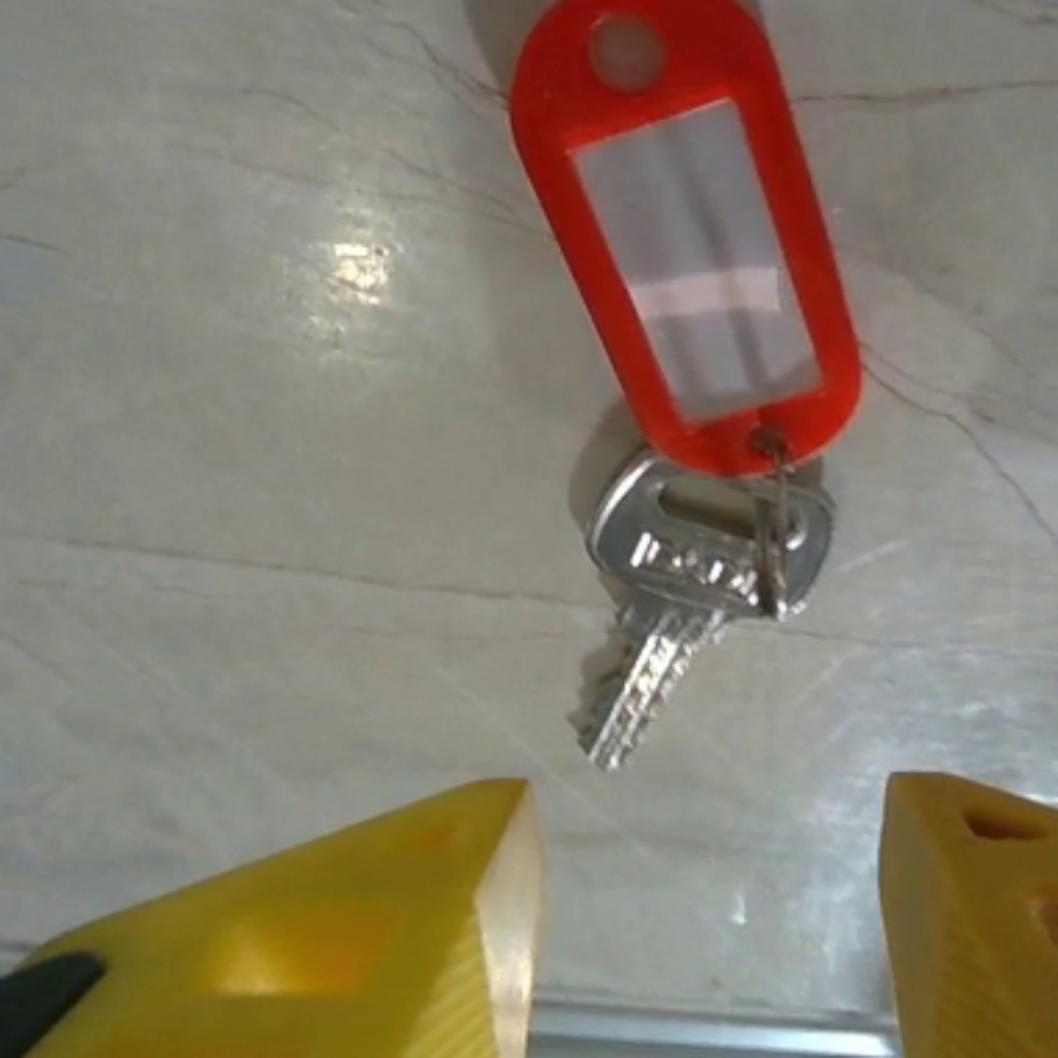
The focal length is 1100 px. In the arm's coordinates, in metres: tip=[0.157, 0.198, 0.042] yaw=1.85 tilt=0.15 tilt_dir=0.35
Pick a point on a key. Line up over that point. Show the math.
Key: pixel (676, 534)
Going straight down, the gripper lands at: (700, 572)
Offset right in the image ≈ -0.002 m
Offset up in the image ≈ 0.006 m
Image right, in the arm's axes = (cos(yaw), sin(yaw)) = (cos(1.85), sin(1.85)) = (-0.276, 0.961)
Image up, in the arm's axes = (-sin(yaw), cos(yaw)) = (-0.961, -0.276)
Move = offset right · image right + offset up · image up = -0.002 · (-0.276, 0.961) + 0.006 · (-0.961, -0.276) = (-0.005, -0.004) m
Target = tip + move = (0.157, 0.198) + (-0.005, -0.004) = (0.152, 0.194) m
Length of the move = √((-0.005)² + (-0.004)²) = 0.006 m
Lined up to begin with (within 0.02 m)? 0.006 < 0.02, so yes
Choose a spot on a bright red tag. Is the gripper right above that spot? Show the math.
Bright red tag: pixel (656, 137)
Going straight down, the gripper lands at: (700, 572)
Offset right in the image ≈ -0.003 m
Offset up in the image ≈ 0.050 m
Image right, in the arm's axes = (cos(yaw), sin(yaw)) = (cos(1.85), sin(1.85)) = (-0.276, 0.961)
Image up, in the arm's axes = (-sin(yaw), cos(yaw)) = (-0.961, -0.276)
Move = offset right · image right + offset up · image up = -0.003 · (-0.276, 0.961) + 0.050 · (-0.961, -0.276) = (-0.047, -0.017) m
Target = tip + move = (0.157, 0.198) + (-0.047, -0.017) = (0.110, 0.181) m
Length of the move = √((-0.047)² + (-0.017)²) = 0.050 m
Lined up (within 0.02 m)? 0.050 ≥ 0.02, so no
